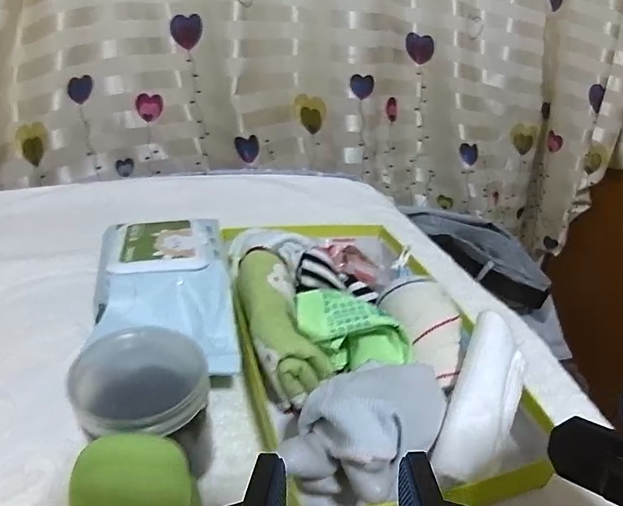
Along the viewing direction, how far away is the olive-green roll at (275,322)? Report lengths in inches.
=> The olive-green roll at (275,322) has a depth from the camera of 10.0in.
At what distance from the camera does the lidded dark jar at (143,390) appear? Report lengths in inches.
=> In camera coordinates, the lidded dark jar at (143,390) has a depth of 7.9in.
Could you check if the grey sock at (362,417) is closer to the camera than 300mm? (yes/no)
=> Yes
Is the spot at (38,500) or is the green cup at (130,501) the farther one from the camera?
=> Of the spot at (38,500) and the green cup at (130,501), the one sitting further away is the spot at (38,500).
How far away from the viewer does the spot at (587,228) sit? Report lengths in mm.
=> The spot at (587,228) lies at roughly 984mm from the camera.
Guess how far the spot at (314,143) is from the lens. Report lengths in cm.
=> Measured from the camera, the spot at (314,143) is 85.8cm away.
